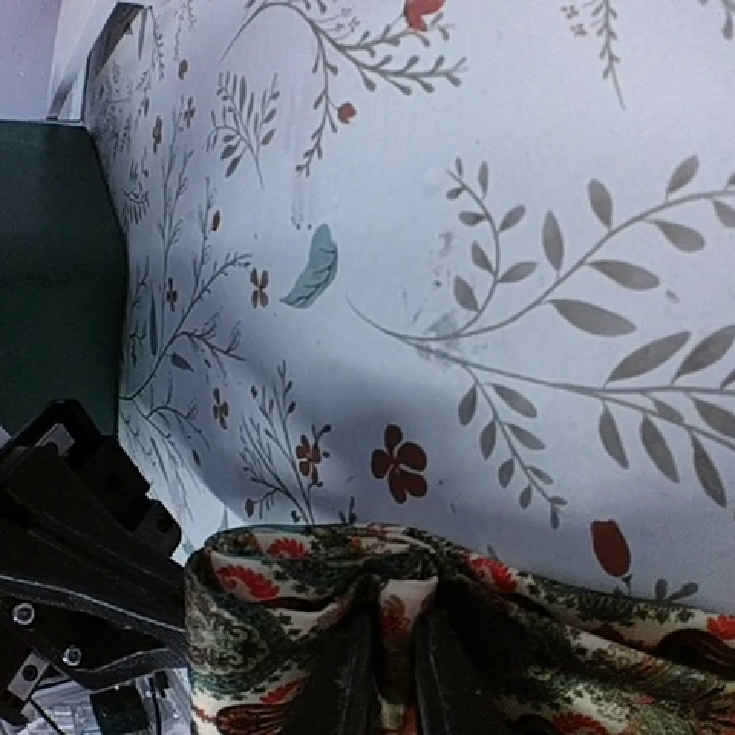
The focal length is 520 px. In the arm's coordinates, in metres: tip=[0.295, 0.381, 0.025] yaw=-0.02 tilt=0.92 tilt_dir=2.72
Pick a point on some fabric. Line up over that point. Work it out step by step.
Fabric: at (571, 659)
Spot straight below the gripper: (392, 631)
Error right in the picture ≈ 0.035 m
Error up in the picture ≈ 0.007 m, after correcting for the viewing angle (in raw pixels, the point is below the landing spot)
Picture right, in the arm's axes = (cos(yaw), sin(yaw)) = (cos(-0.02), sin(-0.02)) = (1.000, -0.020)
Picture up, in the arm's axes = (-sin(yaw), cos(yaw)) = (0.020, 1.000)
Move = error right × picture right + error up × picture up = 0.035 × (1.000, -0.020) + 0.007 × (0.020, 1.000) = (0.035, 0.006) m
New position = tip + move = (0.295, 0.381) + (0.035, 0.006) = (0.330, 0.387) m
Length of the move = √(0.035² + 0.006²) = 0.036 m
Lined up to begin with (within 0.02 m)? 0.036 ≥ 0.02, so no
